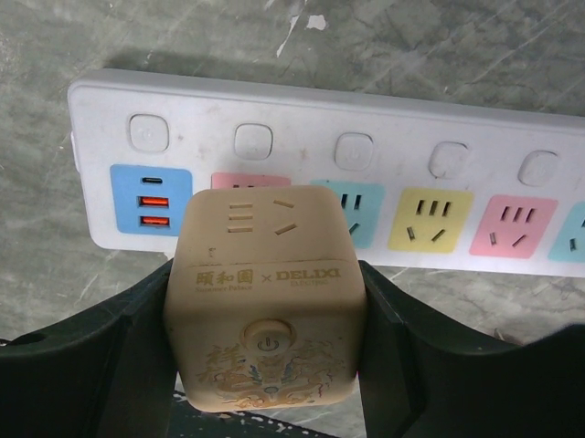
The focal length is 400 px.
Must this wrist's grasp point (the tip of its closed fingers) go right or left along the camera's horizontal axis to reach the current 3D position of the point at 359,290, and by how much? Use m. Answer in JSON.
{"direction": "right", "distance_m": 0.025}

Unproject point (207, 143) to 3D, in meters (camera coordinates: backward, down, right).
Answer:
(-0.161, -0.031, -0.034)

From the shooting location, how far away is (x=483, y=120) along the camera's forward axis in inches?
6.47

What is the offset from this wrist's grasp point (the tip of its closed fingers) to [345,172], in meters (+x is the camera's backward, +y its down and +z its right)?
(-0.022, -0.038, 0.030)

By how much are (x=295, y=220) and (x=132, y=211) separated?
0.280 ft

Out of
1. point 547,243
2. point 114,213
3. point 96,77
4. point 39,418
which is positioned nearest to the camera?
point 39,418

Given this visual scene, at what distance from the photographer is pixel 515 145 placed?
0.555 feet

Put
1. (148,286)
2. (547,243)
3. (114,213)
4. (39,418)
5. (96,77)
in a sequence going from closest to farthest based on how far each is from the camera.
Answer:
1. (39,418)
2. (148,286)
3. (96,77)
4. (114,213)
5. (547,243)

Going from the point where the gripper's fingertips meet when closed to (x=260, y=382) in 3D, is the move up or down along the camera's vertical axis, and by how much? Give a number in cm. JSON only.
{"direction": "down", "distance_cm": 3.2}

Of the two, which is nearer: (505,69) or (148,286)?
(148,286)

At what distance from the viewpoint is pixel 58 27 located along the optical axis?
163 millimetres

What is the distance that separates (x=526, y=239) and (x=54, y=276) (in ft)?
0.84

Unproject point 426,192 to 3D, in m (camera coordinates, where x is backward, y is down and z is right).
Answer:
(-0.178, -0.012, 0.060)

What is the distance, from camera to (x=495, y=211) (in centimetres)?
18.5

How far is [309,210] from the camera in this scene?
13.3cm

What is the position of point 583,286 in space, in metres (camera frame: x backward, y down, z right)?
(-0.255, 0.044, 0.187)

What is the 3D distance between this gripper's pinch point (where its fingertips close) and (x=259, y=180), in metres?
0.04

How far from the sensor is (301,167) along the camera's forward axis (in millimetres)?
169

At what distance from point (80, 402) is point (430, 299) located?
0.731 feet

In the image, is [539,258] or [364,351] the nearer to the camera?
[364,351]

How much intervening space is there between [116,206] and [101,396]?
0.366 ft

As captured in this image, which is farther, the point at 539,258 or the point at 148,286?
the point at 539,258

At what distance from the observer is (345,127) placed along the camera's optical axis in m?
0.16

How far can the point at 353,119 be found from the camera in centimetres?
16.0

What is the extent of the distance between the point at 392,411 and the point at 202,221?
0.254ft

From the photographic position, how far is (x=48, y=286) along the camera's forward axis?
231 millimetres

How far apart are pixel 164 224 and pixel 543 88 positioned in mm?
189
